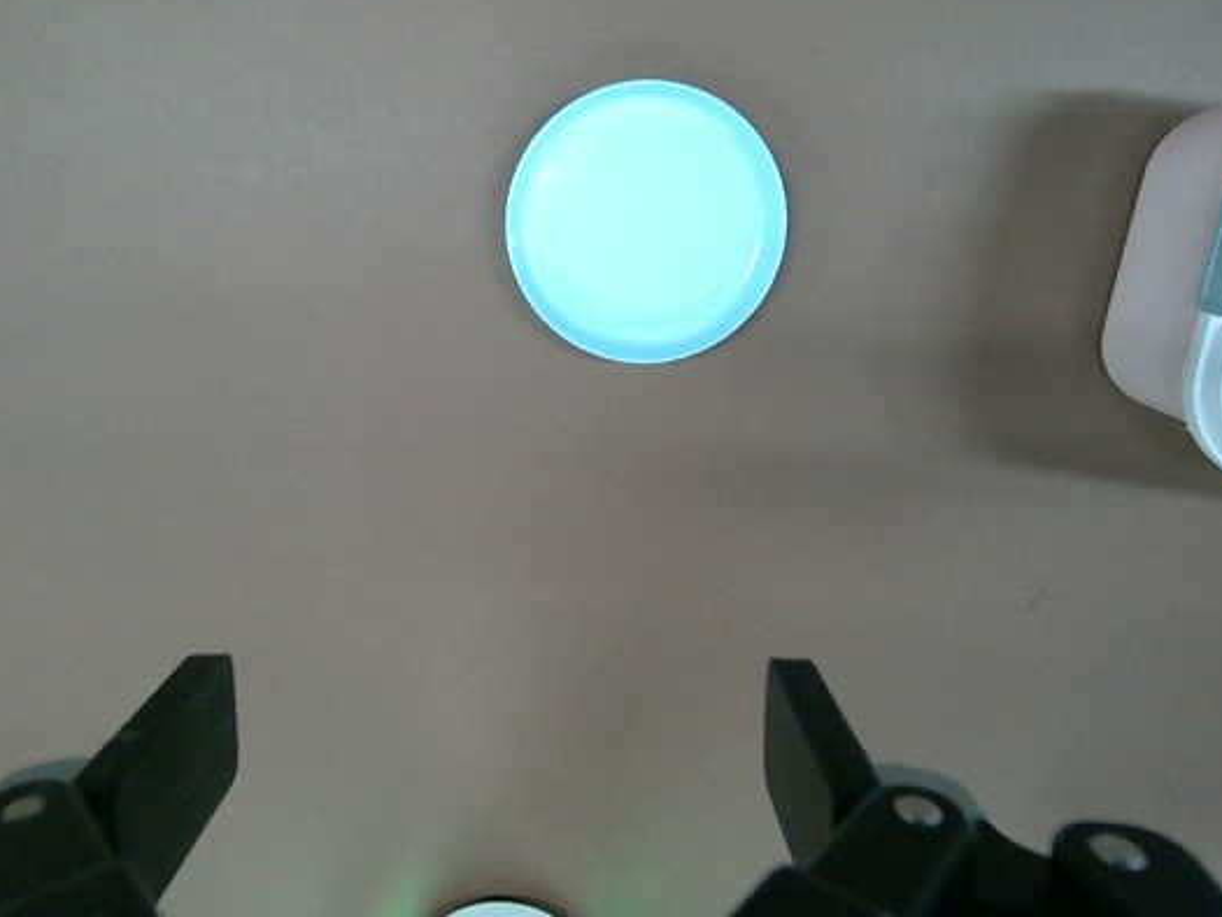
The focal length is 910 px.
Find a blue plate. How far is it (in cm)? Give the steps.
Location: (645, 196)
Opposite edges: (645, 80), (645, 361)
Size in pixels = 361 - 80 = 281 px
Actual size: about 18.5 cm
Depth = focal length * actual size / size in pixels = 910 * 18.5 / 281 = 59.9 cm
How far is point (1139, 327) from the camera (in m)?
0.554
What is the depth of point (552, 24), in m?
0.595
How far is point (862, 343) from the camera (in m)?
0.623
